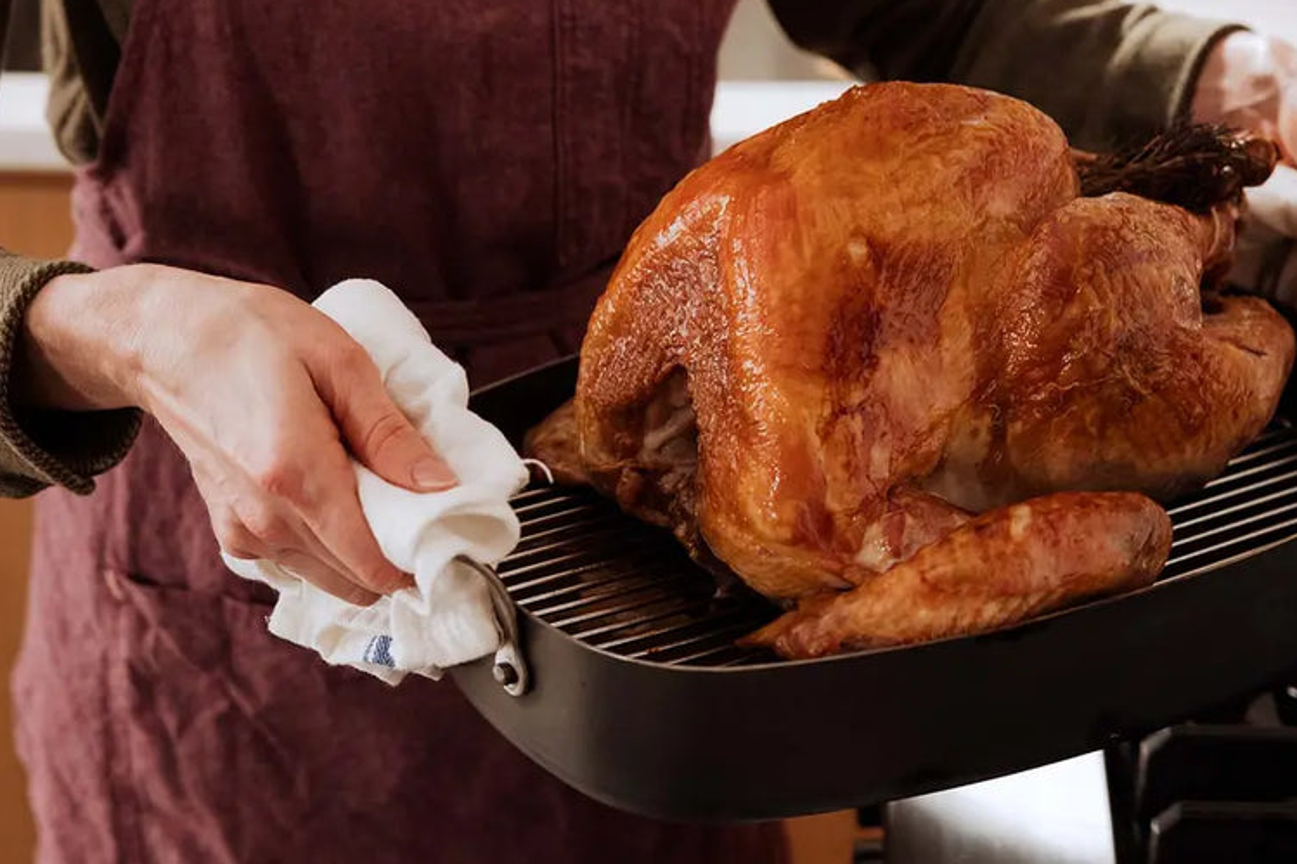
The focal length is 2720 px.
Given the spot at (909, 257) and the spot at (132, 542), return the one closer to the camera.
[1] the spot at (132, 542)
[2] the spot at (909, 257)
2

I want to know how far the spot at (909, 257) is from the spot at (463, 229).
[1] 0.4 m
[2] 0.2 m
1

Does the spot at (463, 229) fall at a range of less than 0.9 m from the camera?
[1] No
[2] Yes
1

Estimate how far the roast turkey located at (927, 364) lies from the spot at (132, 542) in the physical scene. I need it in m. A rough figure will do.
0.5 m.

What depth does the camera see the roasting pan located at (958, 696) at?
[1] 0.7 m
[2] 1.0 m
2

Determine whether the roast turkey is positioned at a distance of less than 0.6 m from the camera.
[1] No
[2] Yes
1

